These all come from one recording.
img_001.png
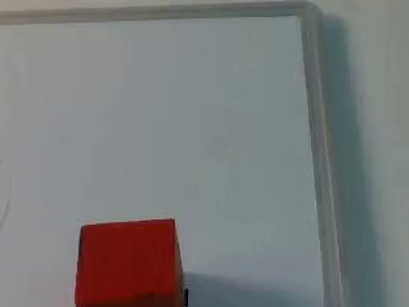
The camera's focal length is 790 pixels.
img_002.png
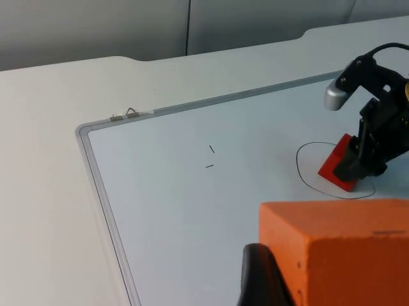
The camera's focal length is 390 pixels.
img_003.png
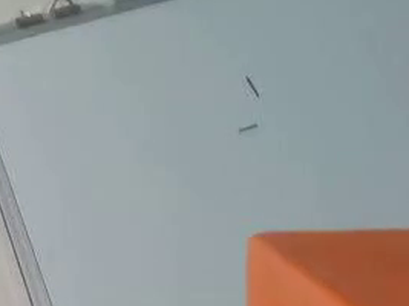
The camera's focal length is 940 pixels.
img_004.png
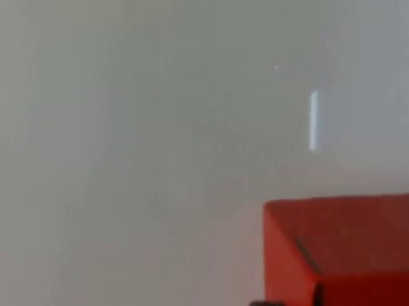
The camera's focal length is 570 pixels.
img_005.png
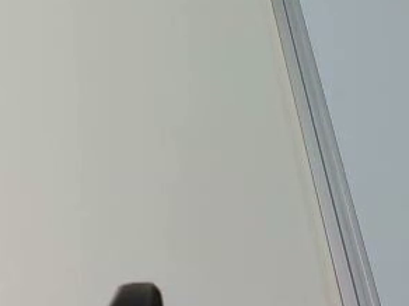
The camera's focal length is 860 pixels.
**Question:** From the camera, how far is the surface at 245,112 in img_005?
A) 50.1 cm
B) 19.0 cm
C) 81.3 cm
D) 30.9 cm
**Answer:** A) 50.1 cm

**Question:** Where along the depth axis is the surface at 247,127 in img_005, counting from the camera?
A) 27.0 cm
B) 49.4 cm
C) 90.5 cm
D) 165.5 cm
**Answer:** B) 49.4 cm

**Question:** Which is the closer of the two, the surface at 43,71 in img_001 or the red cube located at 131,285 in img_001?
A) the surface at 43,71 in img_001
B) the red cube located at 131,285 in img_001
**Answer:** B) the red cube located at 131,285 in img_001

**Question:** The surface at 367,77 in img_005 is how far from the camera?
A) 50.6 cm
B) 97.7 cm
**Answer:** A) 50.6 cm

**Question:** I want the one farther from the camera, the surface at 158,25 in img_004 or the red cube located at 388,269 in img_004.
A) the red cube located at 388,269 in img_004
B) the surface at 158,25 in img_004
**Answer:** B) the surface at 158,25 in img_004

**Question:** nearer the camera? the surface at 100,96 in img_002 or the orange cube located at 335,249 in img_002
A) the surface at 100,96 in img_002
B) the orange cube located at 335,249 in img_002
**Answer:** B) the orange cube located at 335,249 in img_002

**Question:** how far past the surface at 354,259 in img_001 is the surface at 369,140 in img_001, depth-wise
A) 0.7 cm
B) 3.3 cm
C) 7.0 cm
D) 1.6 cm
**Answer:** C) 7.0 cm

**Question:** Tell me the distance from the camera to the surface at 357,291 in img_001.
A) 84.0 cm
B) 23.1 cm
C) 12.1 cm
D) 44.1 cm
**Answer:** D) 44.1 cm

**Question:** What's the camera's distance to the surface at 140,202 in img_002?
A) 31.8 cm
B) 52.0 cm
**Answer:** B) 52.0 cm

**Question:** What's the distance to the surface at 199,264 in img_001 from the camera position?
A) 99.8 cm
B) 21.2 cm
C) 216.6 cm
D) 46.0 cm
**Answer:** D) 46.0 cm

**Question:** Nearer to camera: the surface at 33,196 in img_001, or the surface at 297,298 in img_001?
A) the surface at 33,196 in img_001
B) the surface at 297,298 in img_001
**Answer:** B) the surface at 297,298 in img_001

